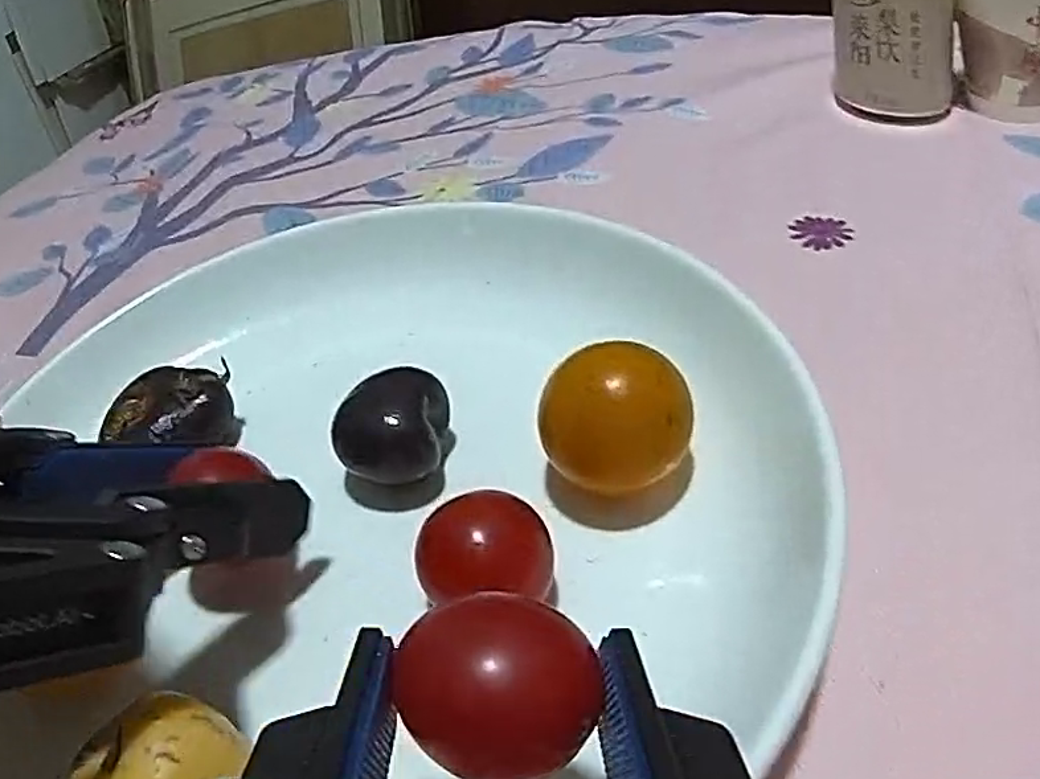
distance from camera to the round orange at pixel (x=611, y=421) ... 18.6 centimetres
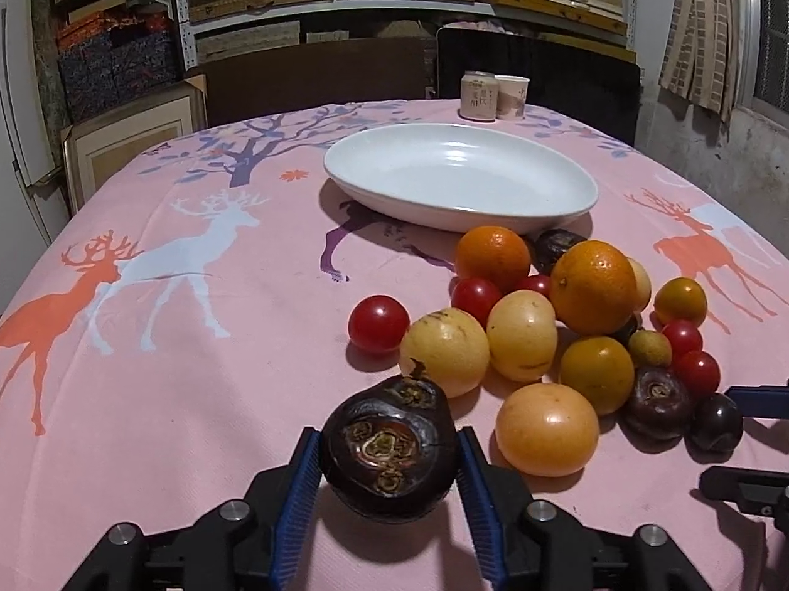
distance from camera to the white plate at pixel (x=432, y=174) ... 36.2 centimetres
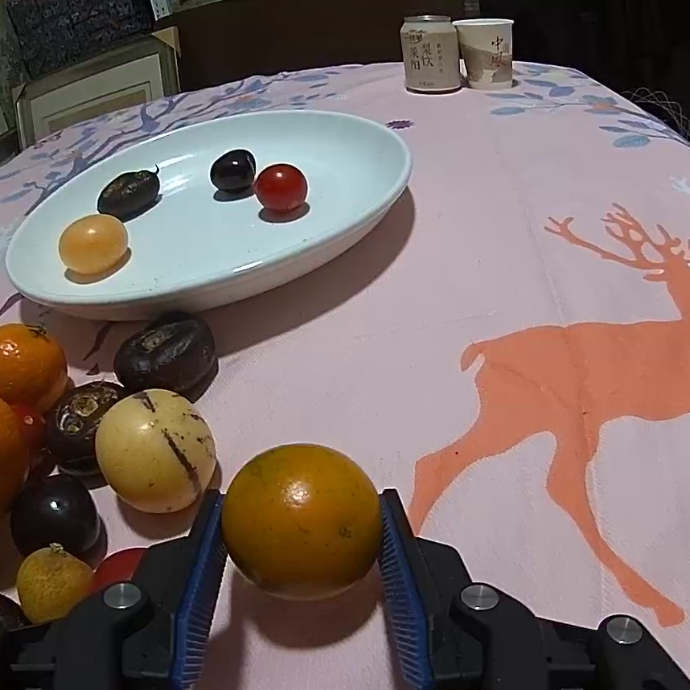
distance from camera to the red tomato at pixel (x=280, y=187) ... 26.6 centimetres
